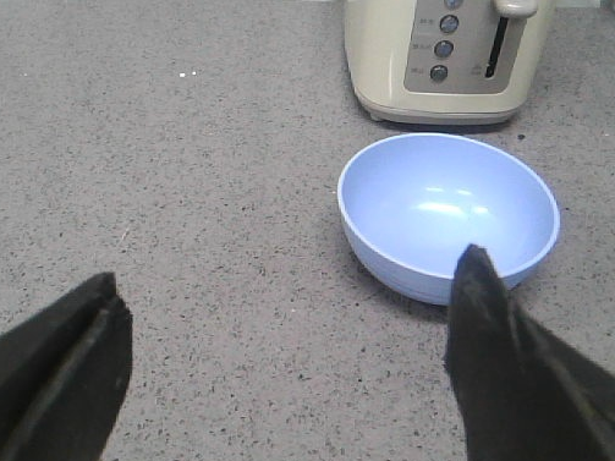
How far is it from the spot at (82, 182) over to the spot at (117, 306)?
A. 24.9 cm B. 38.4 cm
B. 38.4 cm
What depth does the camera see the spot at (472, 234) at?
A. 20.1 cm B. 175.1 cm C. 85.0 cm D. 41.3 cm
D. 41.3 cm
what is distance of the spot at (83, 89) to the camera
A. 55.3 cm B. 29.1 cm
A. 55.3 cm
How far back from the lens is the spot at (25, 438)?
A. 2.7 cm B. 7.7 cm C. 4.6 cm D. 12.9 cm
B. 7.7 cm
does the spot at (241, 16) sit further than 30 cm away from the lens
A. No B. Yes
B. Yes
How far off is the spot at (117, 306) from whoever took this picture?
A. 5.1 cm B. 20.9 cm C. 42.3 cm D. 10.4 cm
D. 10.4 cm
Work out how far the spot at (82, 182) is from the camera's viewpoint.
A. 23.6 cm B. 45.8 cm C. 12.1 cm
B. 45.8 cm
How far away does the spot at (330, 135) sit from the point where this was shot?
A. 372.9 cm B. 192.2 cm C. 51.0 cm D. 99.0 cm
C. 51.0 cm
